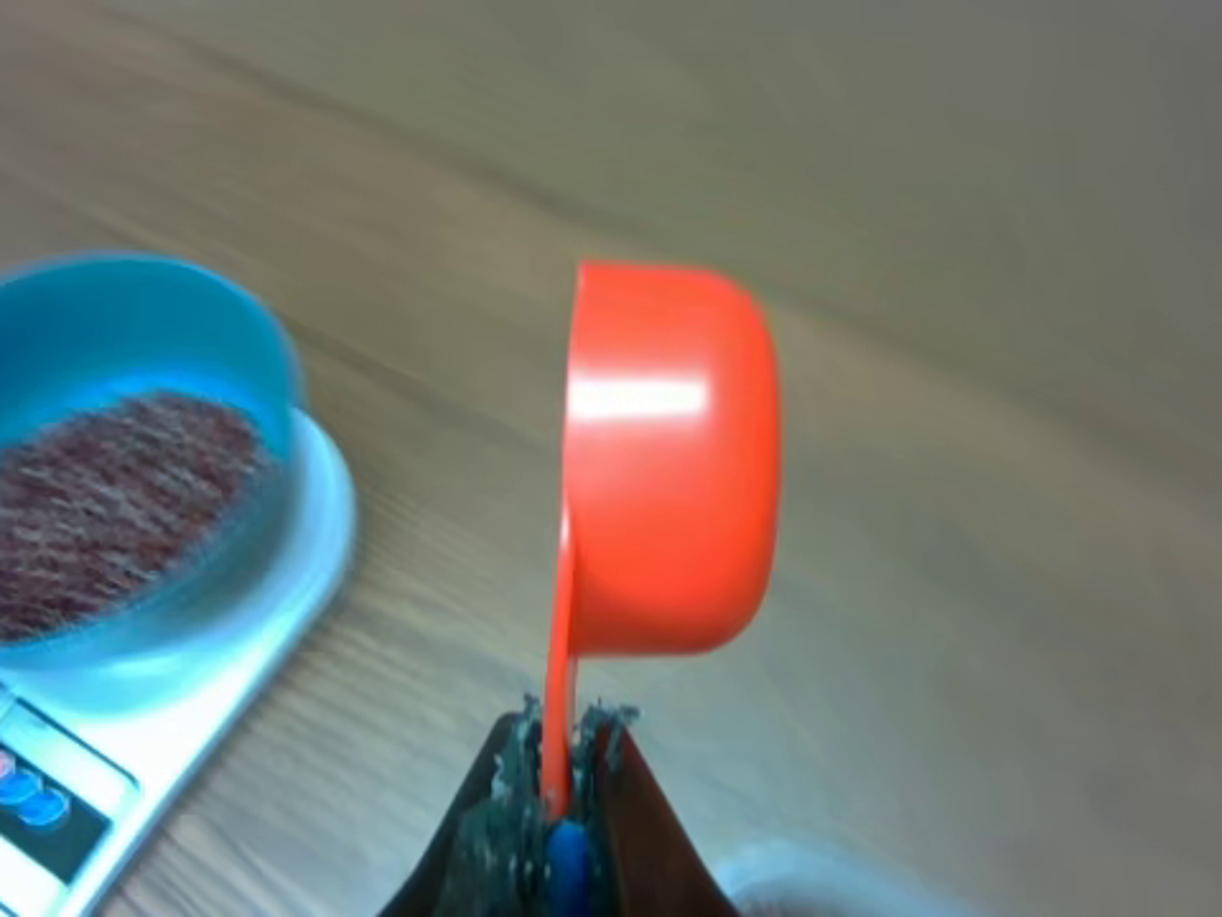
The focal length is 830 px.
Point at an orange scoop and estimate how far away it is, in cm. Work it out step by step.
Location: (670, 495)
Endpoints: (560, 538), (771, 553)
Span in the image = sqrt((771 - 560)**2 + (553 - 538)**2) = 212 px
True span ~ 3.0 cm
Distance from the camera = focal length * true span / span in the image = 830 * 3.0 / 212 = 11.7 cm
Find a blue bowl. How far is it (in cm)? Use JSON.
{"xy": [92, 329], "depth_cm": 34.9}
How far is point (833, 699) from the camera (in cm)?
34.8
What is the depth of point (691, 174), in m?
0.529
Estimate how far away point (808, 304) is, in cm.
47.0
